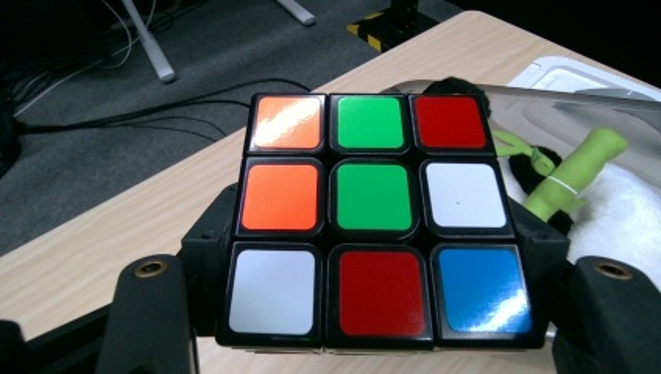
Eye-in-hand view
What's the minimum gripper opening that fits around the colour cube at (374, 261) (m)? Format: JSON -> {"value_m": 0.061}
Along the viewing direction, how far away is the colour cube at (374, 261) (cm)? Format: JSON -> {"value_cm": 7.0}
